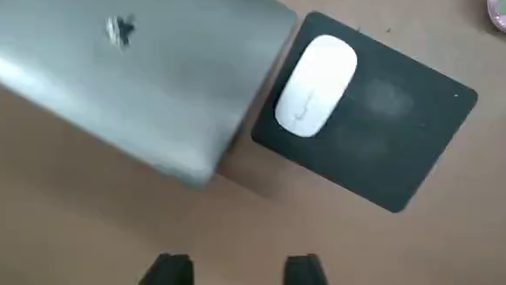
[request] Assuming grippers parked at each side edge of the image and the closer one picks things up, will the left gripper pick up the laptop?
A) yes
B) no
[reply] A)
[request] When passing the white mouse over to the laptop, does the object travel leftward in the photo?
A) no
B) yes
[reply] B)
